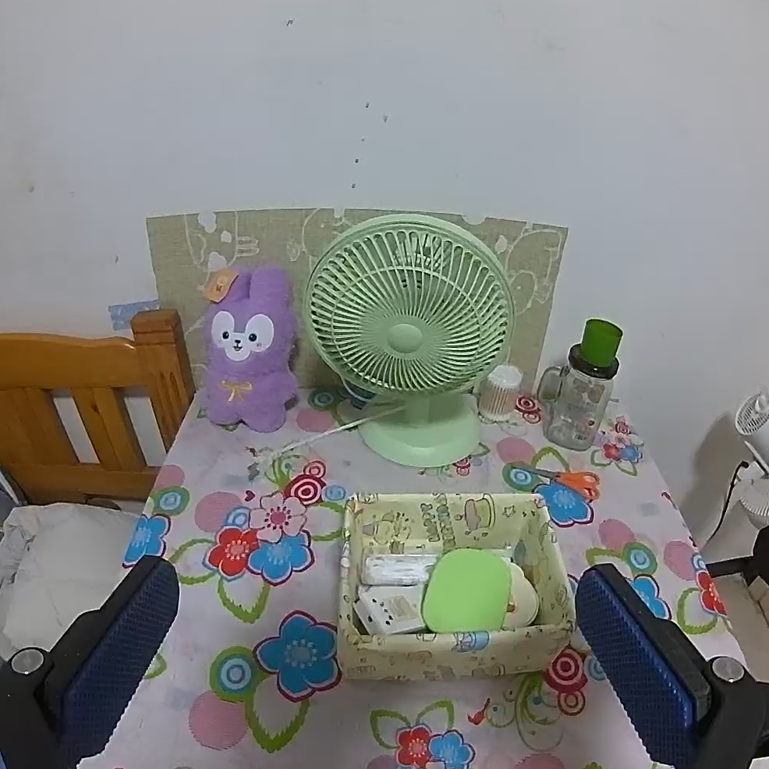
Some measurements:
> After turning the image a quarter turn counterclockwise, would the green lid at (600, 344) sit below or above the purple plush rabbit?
Above.
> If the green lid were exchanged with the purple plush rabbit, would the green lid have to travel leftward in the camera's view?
Yes.
